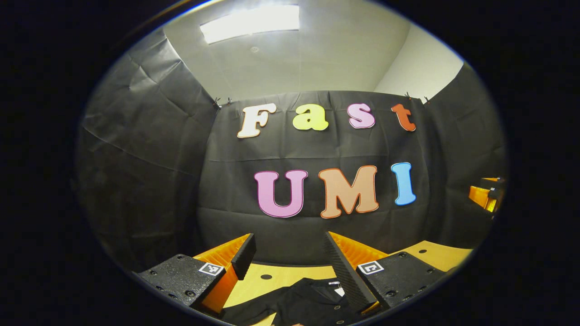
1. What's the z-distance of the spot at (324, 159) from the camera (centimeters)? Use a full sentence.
The distance from the camera to the spot at (324, 159) is 76.1 cm.
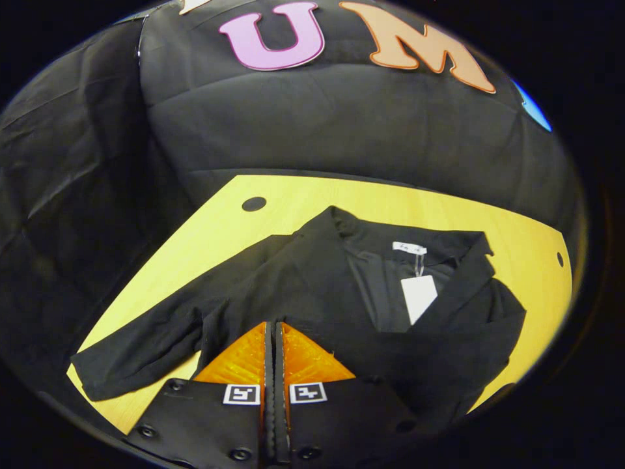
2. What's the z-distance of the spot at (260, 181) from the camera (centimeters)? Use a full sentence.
The distance from the camera to the spot at (260, 181) is 48.0 cm.
